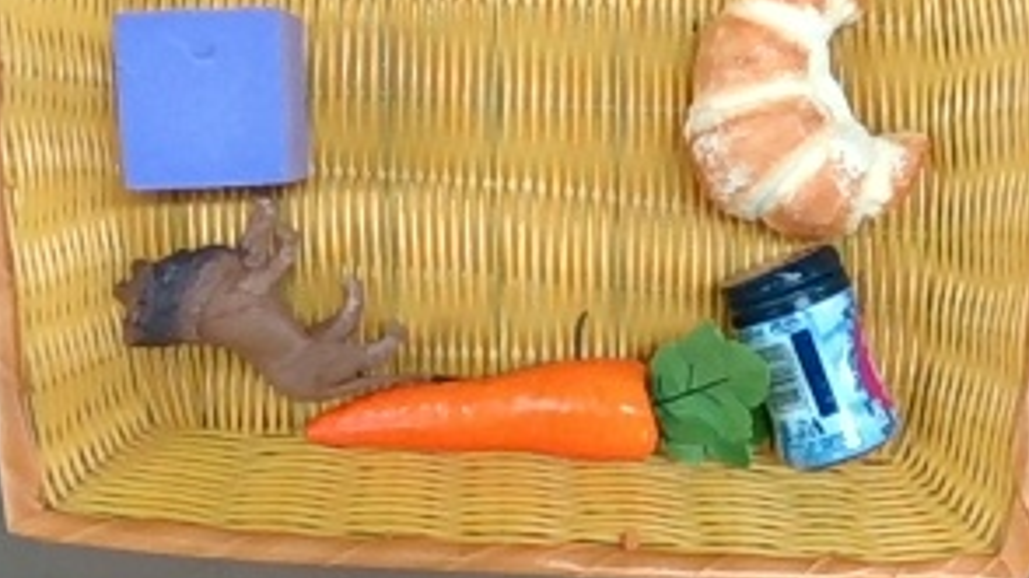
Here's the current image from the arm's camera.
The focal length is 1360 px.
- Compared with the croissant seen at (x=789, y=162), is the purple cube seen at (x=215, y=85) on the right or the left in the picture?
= left
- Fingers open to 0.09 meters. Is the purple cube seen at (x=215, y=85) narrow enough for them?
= yes
